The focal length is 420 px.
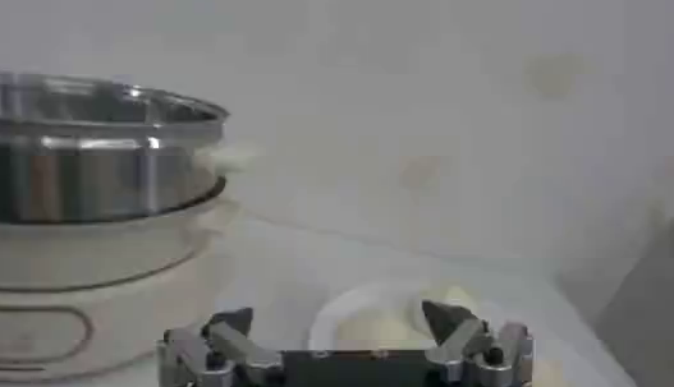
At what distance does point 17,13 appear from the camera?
688mm

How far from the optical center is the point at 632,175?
67.4 cm

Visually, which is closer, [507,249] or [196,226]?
[196,226]

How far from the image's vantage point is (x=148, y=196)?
31.6cm

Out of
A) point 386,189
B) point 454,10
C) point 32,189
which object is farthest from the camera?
point 386,189

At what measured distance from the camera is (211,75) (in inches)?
27.34

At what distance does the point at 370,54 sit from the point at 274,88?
164 millimetres

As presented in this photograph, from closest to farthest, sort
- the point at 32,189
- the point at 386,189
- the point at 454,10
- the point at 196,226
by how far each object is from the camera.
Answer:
the point at 32,189
the point at 196,226
the point at 454,10
the point at 386,189

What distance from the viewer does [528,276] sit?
0.676m

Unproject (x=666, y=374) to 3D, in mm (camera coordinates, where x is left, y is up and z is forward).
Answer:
(-575, -317, 729)

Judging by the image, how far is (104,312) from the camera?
31.6cm

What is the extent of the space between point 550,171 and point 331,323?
45.6 centimetres

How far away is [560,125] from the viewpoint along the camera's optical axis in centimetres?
66.6

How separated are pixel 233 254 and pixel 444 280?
0.332 metres

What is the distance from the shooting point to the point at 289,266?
640 mm

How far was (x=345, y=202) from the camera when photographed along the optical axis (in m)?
0.727

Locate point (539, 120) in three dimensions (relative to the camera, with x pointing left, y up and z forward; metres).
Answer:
(-0.315, 0.113, 0.667)

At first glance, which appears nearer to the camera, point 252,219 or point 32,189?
point 32,189

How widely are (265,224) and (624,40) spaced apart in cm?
62.8

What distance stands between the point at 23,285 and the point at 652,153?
32.28 inches

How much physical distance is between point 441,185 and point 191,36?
1.575 ft

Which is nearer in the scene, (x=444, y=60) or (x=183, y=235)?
(x=183, y=235)

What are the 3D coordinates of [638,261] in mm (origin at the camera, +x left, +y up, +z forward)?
(-503, -113, 704)
